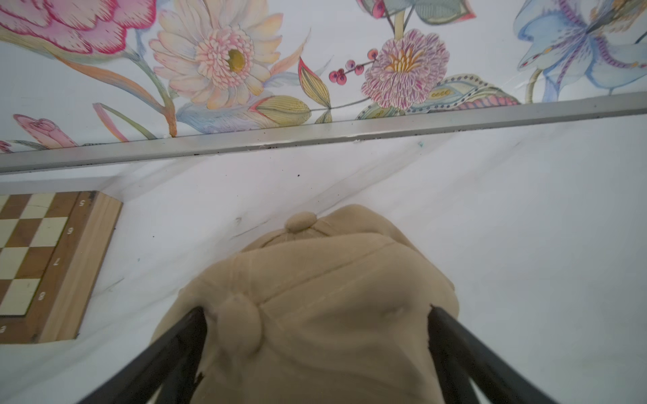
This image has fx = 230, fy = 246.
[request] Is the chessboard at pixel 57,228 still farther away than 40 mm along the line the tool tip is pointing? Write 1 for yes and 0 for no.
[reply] 1
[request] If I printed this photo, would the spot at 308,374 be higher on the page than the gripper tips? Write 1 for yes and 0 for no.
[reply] 0.
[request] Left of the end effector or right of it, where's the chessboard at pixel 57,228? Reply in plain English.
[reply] Relative to the end effector, the chessboard at pixel 57,228 falls on the left.
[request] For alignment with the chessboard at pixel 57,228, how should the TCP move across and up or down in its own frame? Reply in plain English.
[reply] The alignment correction needed for the chessboard at pixel 57,228 in the gripper's frame is 227 mm left and 25 mm down.
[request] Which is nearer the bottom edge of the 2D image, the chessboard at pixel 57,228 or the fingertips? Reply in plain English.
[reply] The fingertips are closer to the bottom edge than the chessboard at pixel 57,228.
